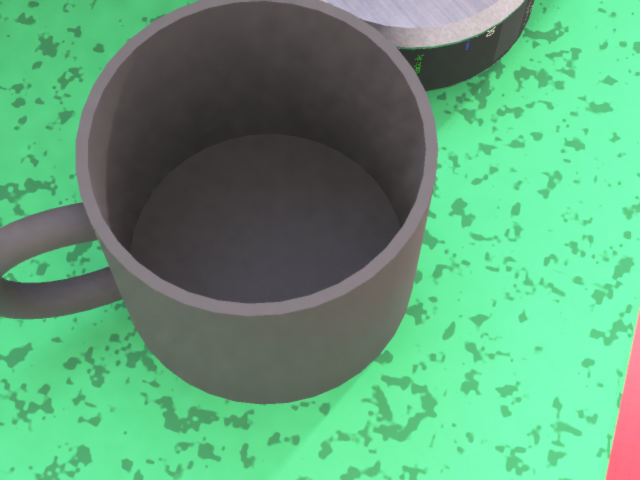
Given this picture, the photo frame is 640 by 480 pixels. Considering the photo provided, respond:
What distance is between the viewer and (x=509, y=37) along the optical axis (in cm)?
37.8

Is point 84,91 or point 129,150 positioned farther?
point 84,91

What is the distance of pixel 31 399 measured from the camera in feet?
1.15

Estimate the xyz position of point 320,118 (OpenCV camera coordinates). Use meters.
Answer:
(0.000, -0.036, 0.364)

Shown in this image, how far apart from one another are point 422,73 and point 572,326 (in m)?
0.09

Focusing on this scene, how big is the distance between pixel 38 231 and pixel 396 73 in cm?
9.6

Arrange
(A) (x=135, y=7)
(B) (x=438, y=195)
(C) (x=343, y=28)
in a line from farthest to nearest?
(A) (x=135, y=7), (B) (x=438, y=195), (C) (x=343, y=28)

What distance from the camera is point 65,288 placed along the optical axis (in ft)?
1.11

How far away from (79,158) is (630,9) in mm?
199

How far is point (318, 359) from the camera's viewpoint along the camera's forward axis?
321 millimetres

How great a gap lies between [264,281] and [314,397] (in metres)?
0.04

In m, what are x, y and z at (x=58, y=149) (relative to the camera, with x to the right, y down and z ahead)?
(-0.081, -0.028, 0.382)

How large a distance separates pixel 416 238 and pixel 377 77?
0.05 meters

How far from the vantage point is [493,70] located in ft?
1.29

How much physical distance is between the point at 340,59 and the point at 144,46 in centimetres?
5.3

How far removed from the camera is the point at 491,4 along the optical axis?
14.11 inches

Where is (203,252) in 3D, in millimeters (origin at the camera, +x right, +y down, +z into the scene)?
(-34, 4, 365)

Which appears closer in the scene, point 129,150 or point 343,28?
point 343,28

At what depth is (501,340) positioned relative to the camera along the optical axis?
0.36m

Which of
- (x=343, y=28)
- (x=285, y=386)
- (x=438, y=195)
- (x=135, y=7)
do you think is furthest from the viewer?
(x=135, y=7)

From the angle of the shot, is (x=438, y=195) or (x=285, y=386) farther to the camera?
(x=438, y=195)

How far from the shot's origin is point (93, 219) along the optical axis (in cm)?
29.0

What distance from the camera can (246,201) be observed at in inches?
14.61
